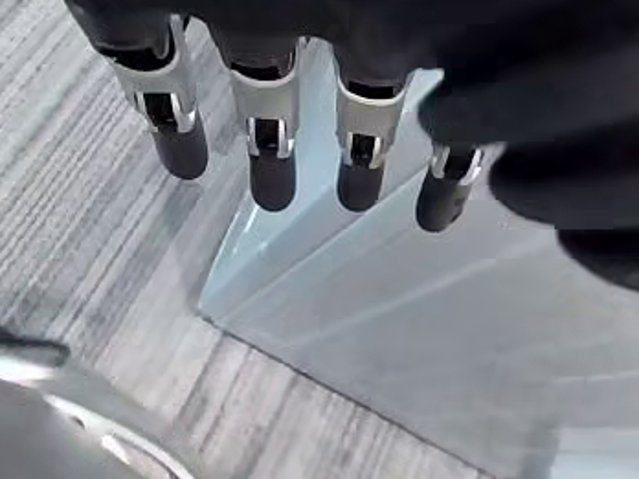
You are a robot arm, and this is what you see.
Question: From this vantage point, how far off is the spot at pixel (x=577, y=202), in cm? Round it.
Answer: 7 cm

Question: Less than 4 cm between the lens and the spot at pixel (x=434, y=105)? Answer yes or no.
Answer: no

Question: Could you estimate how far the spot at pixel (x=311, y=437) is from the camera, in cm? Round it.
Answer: 65 cm

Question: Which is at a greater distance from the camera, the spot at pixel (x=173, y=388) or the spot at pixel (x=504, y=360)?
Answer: the spot at pixel (x=173, y=388)

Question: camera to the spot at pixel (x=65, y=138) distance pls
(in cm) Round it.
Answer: 66 cm

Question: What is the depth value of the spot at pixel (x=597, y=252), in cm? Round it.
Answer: 8 cm

